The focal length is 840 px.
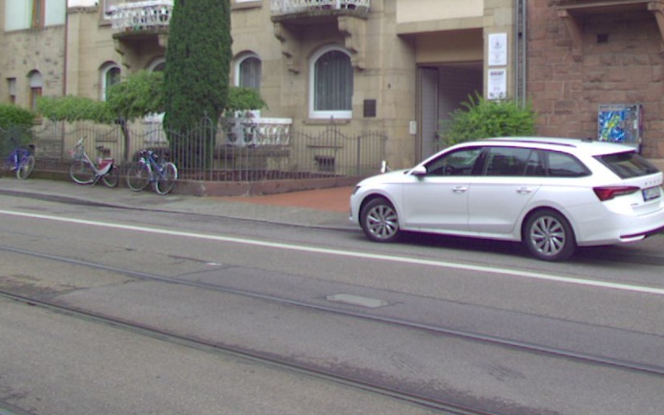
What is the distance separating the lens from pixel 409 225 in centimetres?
1165

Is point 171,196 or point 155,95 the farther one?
point 155,95

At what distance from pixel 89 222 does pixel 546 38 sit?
11.0m

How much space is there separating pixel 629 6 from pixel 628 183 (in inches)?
357

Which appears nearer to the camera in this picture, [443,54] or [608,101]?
[608,101]

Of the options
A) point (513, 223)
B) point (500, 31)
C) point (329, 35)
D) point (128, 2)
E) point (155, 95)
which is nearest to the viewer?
point (513, 223)

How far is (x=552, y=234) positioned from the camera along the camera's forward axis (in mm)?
10170

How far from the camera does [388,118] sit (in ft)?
72.8

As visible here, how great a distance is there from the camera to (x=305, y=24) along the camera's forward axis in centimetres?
2373

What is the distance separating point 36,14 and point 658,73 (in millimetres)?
26676

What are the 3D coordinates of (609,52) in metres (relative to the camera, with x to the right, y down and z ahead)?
(6.21, -3.33, 18.18)

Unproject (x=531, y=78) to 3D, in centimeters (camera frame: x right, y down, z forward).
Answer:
(475, -296, 1949)

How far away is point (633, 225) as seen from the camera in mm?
9740

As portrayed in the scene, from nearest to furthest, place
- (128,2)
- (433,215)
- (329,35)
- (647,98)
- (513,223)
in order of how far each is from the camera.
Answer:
1. (513,223)
2. (433,215)
3. (647,98)
4. (329,35)
5. (128,2)

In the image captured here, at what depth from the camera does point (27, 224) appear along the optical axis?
13603 millimetres

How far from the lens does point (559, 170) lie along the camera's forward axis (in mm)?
10205

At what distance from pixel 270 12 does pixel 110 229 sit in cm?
1390

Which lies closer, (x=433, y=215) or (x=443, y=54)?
(x=433, y=215)

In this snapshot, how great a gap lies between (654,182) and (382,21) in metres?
13.1

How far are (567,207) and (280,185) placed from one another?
394 inches

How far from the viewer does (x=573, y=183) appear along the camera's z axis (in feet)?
32.9

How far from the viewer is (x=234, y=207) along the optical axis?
1670 centimetres

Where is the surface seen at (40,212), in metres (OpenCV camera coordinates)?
(-5.27, 0.04, 15.85)
